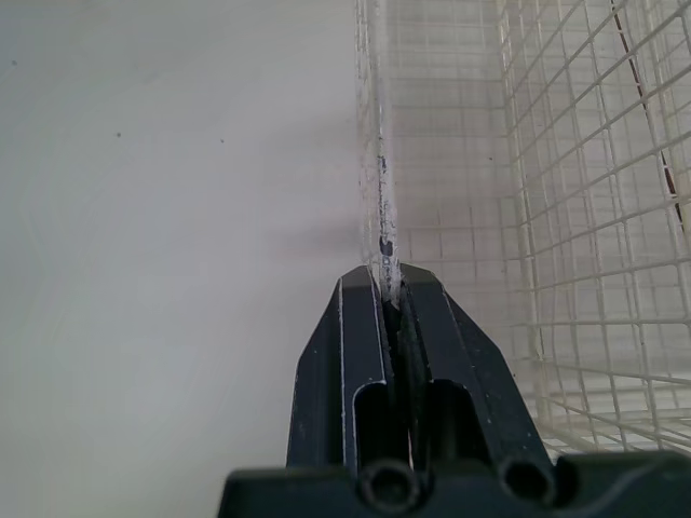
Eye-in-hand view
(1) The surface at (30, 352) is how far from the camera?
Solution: 16.7 cm.
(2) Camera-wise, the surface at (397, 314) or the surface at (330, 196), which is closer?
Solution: The surface at (397, 314).
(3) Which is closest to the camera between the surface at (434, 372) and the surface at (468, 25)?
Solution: The surface at (434, 372).
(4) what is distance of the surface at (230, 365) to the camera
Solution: 17.2 cm.
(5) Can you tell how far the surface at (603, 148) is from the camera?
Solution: 19.8 cm.
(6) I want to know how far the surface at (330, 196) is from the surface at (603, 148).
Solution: 13.2 cm.
